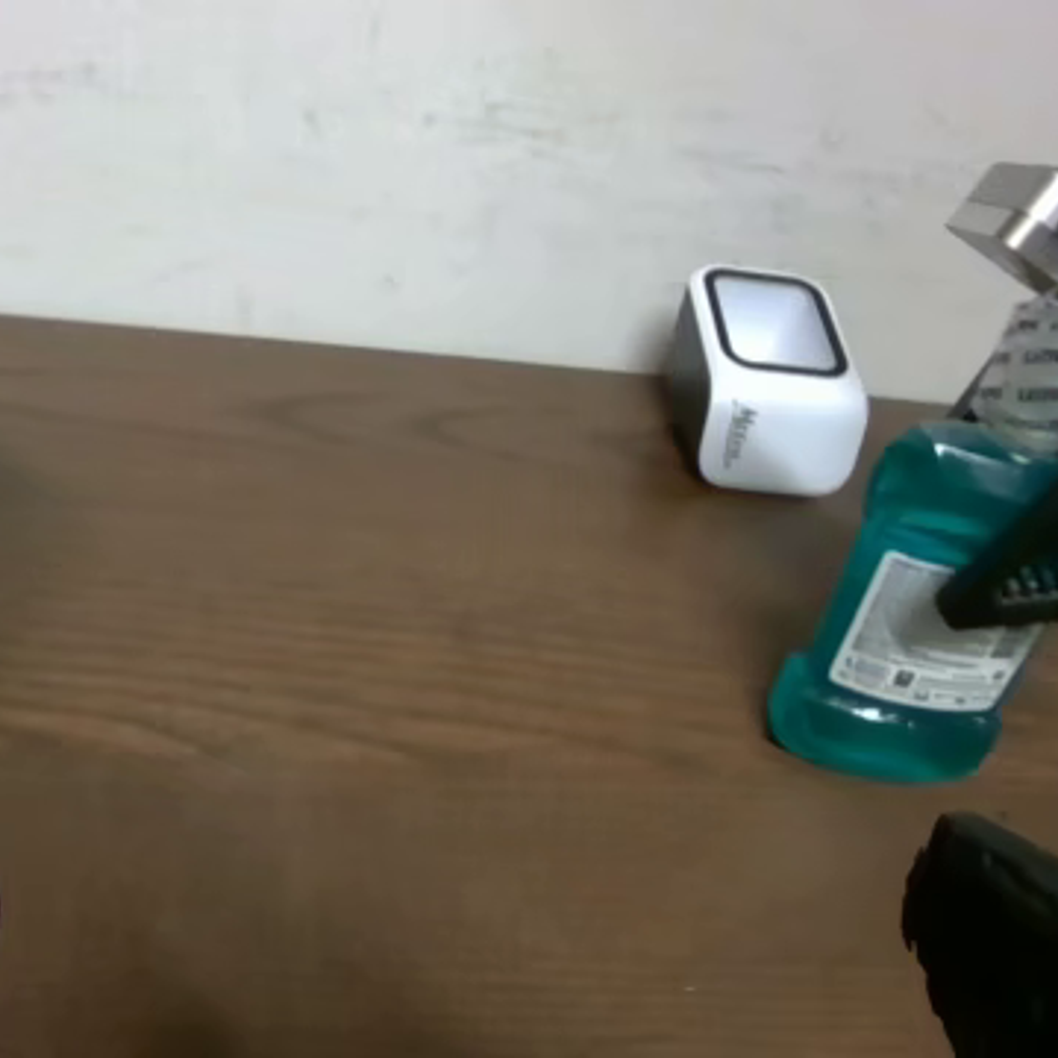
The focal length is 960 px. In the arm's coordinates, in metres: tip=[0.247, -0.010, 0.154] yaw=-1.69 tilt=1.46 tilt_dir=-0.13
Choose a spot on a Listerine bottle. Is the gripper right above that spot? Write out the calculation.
Listerine bottle: pixel (897, 686)
Spot straight below the gripper: below the picture
Gap right in the picture ≈ 0.174 m
Gap up in the picture ≈ 0.184 m
Picture right, in the arm's axes = (cos(yaw), sin(yaw)) = (cos(-1.69), sin(-1.69)) = (-0.119, -0.993)
Picture up, in the arm's axes = (-sin(yaw), cos(yaw)) = (0.993, -0.119)
Move = gap right · picture right + gap up · picture up = 0.174 · (-0.119, -0.993) + 0.184 · (0.993, -0.119) = (0.162, -0.195) m
Goal = tip + move = (0.247, -0.010) + (0.162, -0.195) = (0.409, -0.205) m
Distance to move = √(0.162² + (-0.195)²) = 0.254 m
Lined up (within 0.02 m)? 0.254 ≥ 0.02, so no
